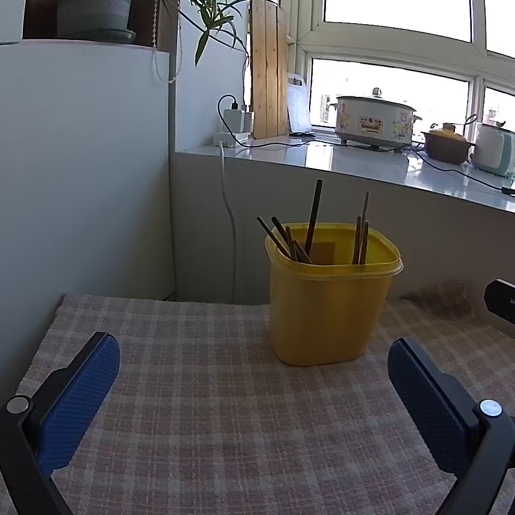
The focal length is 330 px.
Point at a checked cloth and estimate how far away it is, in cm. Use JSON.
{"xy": [228, 418], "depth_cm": 28.4}
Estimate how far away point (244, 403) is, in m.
0.304
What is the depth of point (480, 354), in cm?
35.1
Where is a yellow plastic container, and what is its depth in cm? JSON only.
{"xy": [328, 308], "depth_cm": 31.5}
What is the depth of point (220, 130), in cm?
73.2
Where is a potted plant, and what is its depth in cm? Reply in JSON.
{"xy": [97, 2], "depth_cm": 35.6}
